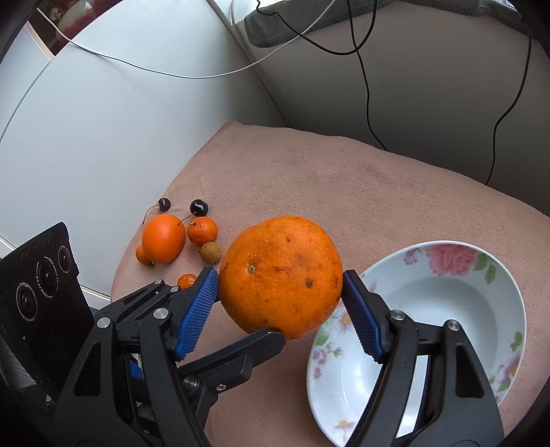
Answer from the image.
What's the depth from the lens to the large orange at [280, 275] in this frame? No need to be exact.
It's 9 centimetres away.

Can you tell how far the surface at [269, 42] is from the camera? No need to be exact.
30 centimetres, roughly.

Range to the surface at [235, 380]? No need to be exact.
I'd say 7 centimetres.

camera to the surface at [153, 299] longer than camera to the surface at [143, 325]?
yes

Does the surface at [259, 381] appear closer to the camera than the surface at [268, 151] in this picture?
yes

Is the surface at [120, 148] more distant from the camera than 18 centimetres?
yes

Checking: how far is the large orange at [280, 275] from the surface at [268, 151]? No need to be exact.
That's roughly 25 centimetres.

